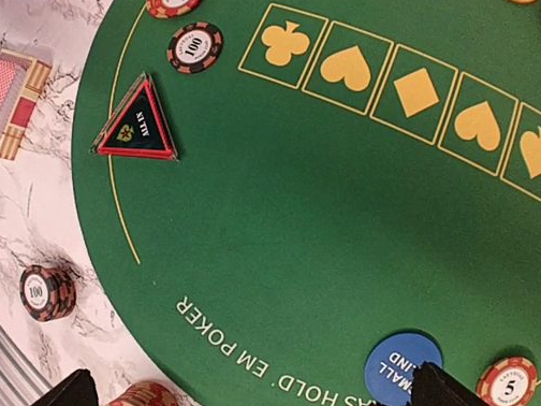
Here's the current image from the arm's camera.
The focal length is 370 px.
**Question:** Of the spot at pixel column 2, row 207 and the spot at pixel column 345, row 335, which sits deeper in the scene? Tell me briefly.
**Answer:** It would be the spot at pixel column 2, row 207.

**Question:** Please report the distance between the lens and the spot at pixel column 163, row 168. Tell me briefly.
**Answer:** The camera is 23.7 cm from the spot at pixel column 163, row 168.

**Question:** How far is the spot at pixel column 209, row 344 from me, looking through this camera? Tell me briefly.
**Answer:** Its depth is about 22.2 cm.

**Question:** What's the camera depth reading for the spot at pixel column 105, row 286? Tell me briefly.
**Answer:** Somewhere near 23.9 cm.

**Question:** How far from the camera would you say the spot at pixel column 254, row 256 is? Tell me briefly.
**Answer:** Somewhere near 22.1 cm.

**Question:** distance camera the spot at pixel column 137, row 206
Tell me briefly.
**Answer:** Looks like 23.8 cm.

